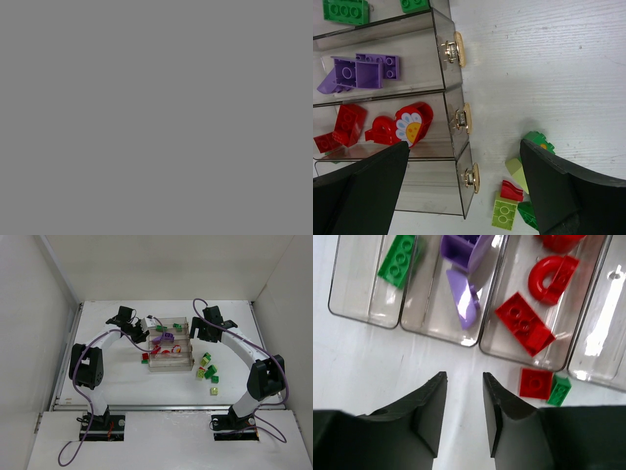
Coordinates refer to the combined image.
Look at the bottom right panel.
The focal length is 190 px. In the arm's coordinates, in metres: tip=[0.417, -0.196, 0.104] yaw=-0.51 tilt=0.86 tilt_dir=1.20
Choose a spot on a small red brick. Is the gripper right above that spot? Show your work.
Small red brick: pixel (535, 382)
Spot straight below the gripper: (477, 365)
Offset right in the picture: about 0.066 m
Offset up in the picture: about -0.016 m
Picture right, in the arm's axes = (cos(yaw), sin(yaw)) = (cos(-0.51), sin(-0.51)) = (0.873, -0.488)
Picture up, in the arm's axes = (-sin(yaw), cos(yaw)) = (0.488, 0.873)
Move = offset right * picture right + offset up * picture up = 0.066 * (0.873, -0.488) + (-0.016) * (0.488, 0.873) = (0.050, -0.046) m
New position = tip + move = (0.417, -0.196) + (0.050, -0.046) = (0.467, -0.242) m
Length of the move = sqrt(0.050^2 + (-0.046)^2) = 0.068 m
Lined up (within 0.02 m)? 0.068 >= 0.02, so no
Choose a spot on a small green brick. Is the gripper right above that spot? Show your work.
Small green brick: pixel (559, 390)
Spot straight below the gripper: (477, 365)
Offset right in the picture: about 0.093 m
Offset up in the picture: about -0.026 m
Picture right, in the arm's axes = (cos(yaw), sin(yaw)) = (cos(-0.51), sin(-0.51)) = (0.873, -0.488)
Picture up, in the arm's axes = (-sin(yaw), cos(yaw)) = (0.488, 0.873)
Move = offset right * picture right + offset up * picture up = 0.093 * (0.873, -0.488) + (-0.026) * (0.488, 0.873) = (0.069, -0.068) m
New position = tip + move = (0.417, -0.196) + (0.069, -0.068) = (0.486, -0.264) m
Length of the move = sqrt(0.069^2 + (-0.068)^2) = 0.097 m
Lined up (within 0.02 m)? 0.097 >= 0.02, so no
